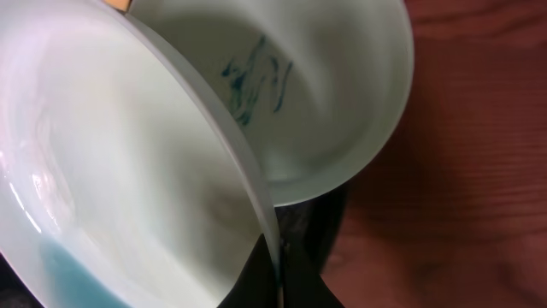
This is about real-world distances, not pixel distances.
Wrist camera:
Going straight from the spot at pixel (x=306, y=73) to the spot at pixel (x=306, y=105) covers 2.4 centimetres.
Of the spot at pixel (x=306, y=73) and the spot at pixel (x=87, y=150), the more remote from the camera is the spot at pixel (x=306, y=73).
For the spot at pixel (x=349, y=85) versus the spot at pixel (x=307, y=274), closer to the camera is the spot at pixel (x=307, y=274).
